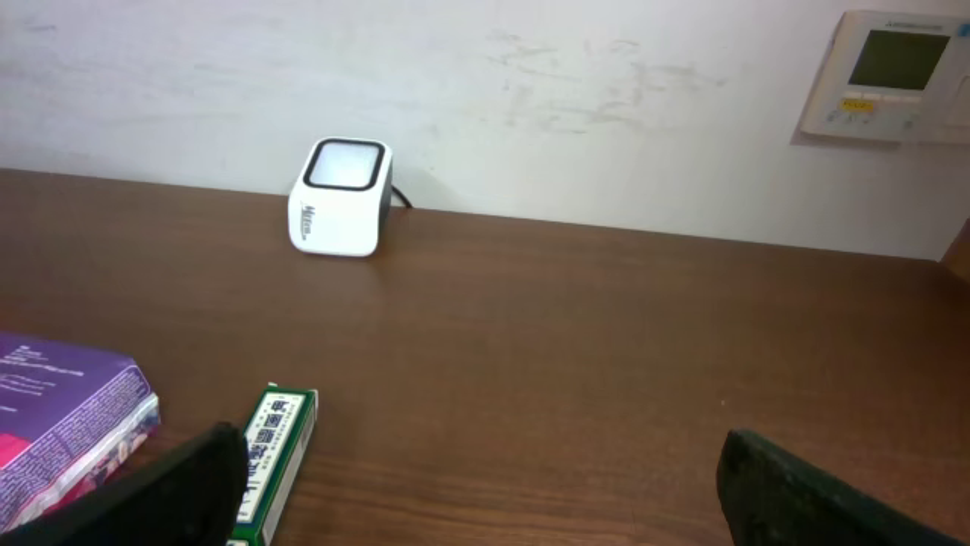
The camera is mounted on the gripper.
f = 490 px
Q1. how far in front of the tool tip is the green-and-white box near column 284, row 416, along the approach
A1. Roughly 14.6 centimeters.

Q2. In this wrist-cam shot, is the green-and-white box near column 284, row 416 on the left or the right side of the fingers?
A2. Left for the green-and-white box near column 284, row 416.

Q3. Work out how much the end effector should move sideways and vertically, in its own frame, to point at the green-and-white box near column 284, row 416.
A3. It's 11.3 centimeters to the left and 11.9 centimeters down.

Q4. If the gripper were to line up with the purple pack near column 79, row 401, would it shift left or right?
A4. It's left for the purple pack near column 79, row 401.

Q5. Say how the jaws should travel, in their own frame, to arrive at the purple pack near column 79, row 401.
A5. The TCP reaches the purple pack near column 79, row 401 after a tool-frame translation of 20.2 centimeters to the left, 8.9 centimeters down and 12.2 centimeters forward.

